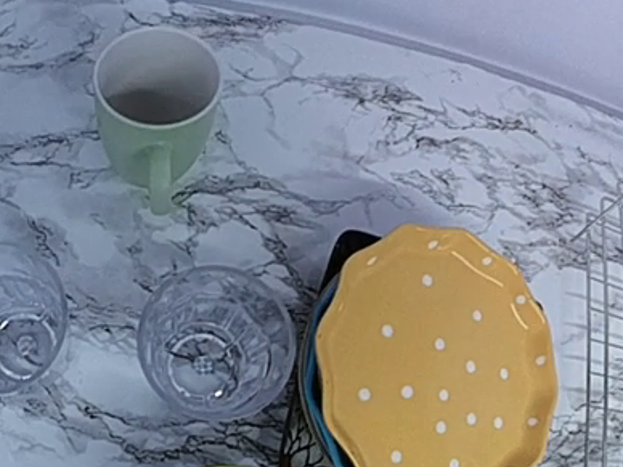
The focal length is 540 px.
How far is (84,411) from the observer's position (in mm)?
318

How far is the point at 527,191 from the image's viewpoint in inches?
19.90

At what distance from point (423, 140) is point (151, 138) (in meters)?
0.27

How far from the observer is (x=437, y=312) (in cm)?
35.8

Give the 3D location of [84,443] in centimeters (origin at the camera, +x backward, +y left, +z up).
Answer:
(-31.0, 14.6, -13.5)

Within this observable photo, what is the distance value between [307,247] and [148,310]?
13.3cm

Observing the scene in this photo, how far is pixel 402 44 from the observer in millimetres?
536

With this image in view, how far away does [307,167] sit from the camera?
0.44 metres

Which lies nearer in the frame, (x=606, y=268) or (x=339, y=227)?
(x=339, y=227)

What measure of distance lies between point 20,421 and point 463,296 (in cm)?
31.4

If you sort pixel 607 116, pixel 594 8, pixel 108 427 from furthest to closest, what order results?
1. pixel 607 116
2. pixel 594 8
3. pixel 108 427

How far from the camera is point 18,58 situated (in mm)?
401

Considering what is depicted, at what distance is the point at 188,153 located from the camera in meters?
0.35

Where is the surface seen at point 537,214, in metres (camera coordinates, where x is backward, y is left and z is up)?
(-0.499, -0.220, 0.020)

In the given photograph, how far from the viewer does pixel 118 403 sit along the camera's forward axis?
32.7 cm

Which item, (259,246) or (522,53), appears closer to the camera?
(259,246)

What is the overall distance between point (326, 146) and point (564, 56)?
13.09 inches

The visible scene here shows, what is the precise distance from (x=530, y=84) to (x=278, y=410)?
0.46 metres

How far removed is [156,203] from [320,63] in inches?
9.78

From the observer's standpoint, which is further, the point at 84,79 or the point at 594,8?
the point at 594,8

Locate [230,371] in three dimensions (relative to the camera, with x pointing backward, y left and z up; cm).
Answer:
(-35.5, 5.5, -9.3)

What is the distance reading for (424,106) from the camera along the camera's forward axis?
1.663 ft

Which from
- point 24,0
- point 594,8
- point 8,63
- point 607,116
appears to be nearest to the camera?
point 8,63
